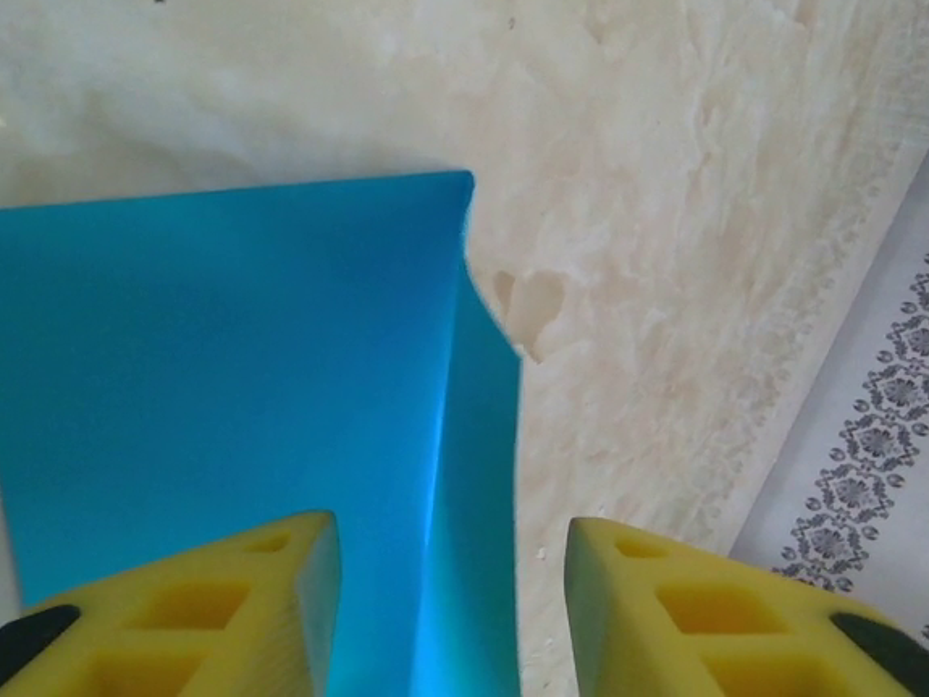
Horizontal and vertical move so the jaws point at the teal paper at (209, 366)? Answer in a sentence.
The offset is 4.3 centimetres left and 1.4 centimetres up.

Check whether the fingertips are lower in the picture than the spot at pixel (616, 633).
No.

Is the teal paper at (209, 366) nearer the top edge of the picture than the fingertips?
Yes.

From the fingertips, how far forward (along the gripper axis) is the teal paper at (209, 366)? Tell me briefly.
2.8 centimetres more.

